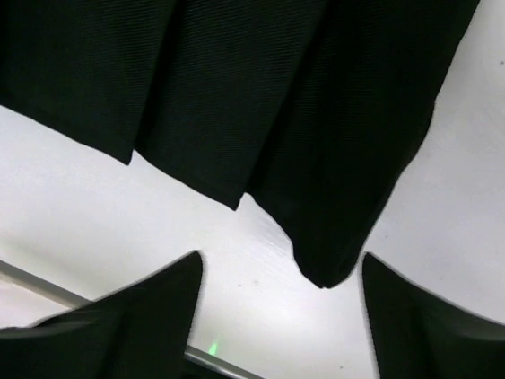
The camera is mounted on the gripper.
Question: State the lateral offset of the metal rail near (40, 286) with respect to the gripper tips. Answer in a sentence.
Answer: For the fingers to line up with the metal rail near (40, 286), the hand should shift 203 mm to the left.

